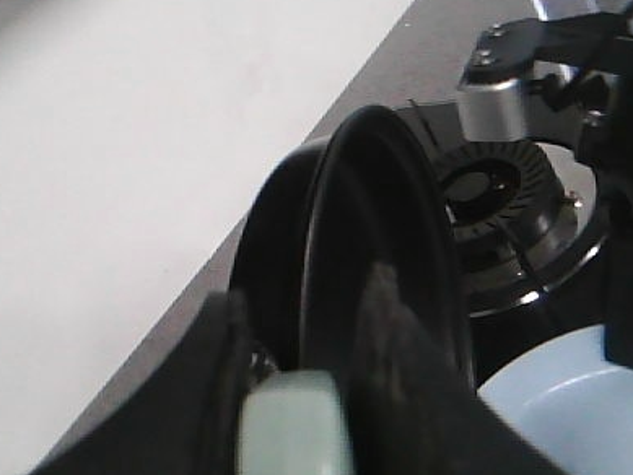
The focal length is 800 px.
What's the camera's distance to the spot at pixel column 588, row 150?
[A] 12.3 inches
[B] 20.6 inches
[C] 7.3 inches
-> A
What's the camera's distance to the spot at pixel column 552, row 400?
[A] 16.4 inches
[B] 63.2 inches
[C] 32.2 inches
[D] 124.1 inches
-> A
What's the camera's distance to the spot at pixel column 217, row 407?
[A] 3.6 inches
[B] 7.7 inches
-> A
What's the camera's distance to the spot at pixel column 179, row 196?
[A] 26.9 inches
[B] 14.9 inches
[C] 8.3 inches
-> A
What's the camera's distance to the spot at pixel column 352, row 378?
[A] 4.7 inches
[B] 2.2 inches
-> A
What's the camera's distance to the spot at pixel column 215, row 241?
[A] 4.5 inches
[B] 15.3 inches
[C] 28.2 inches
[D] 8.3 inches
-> C
